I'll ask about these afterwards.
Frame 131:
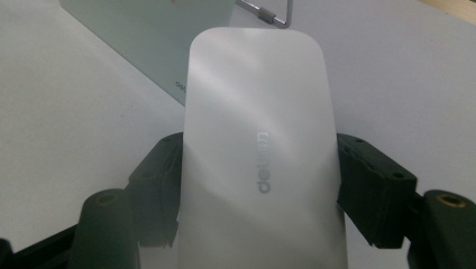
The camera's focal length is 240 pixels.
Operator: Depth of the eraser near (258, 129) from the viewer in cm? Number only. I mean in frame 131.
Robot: 8.8
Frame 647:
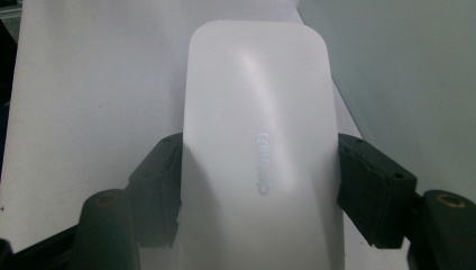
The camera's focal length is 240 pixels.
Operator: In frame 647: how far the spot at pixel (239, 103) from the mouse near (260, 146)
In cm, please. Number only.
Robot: 1.7
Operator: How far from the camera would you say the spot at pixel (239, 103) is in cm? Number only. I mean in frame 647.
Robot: 8.8
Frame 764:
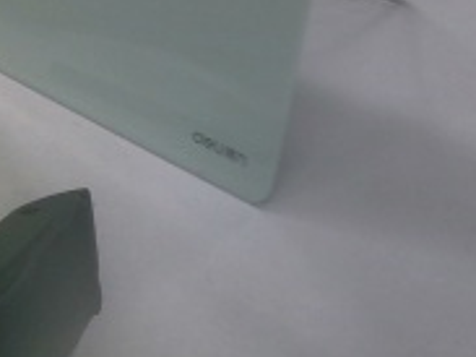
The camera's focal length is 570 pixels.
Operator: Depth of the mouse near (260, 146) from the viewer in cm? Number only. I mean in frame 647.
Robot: 8.5
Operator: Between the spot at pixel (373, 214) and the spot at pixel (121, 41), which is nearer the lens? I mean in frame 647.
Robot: spot at pixel (373, 214)
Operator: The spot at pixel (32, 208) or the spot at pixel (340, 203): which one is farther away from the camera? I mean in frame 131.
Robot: spot at pixel (32, 208)
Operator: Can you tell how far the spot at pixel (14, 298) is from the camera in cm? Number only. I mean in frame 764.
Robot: 7.2
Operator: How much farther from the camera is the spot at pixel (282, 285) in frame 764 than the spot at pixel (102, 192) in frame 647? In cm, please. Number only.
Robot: 10.3
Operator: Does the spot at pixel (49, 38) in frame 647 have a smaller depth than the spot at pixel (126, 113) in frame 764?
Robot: Yes.
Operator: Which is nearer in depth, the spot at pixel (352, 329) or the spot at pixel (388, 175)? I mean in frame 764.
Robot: spot at pixel (352, 329)
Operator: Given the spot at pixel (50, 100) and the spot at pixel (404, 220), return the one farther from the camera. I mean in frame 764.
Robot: spot at pixel (50, 100)
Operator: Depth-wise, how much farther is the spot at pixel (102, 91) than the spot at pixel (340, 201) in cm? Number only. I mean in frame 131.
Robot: 11.3
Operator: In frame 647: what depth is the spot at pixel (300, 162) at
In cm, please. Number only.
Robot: 8.4
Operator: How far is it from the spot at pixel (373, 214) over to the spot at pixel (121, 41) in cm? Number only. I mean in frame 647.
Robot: 17.2
